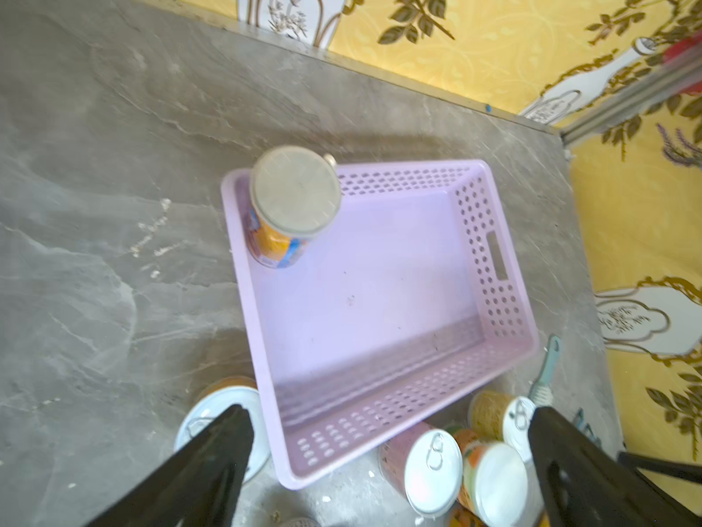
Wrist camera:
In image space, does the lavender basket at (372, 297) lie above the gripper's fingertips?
Yes.
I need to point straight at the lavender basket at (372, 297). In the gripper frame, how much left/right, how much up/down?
The in-plane displacement from the gripper axis to the lavender basket at (372, 297) amounts to 0.016 metres to the left and 0.131 metres down.
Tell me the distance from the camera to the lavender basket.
The lavender basket is at a depth of 0.385 metres.
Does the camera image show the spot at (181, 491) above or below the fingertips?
The spot at (181, 491) appears below the fingertips in the camera image.
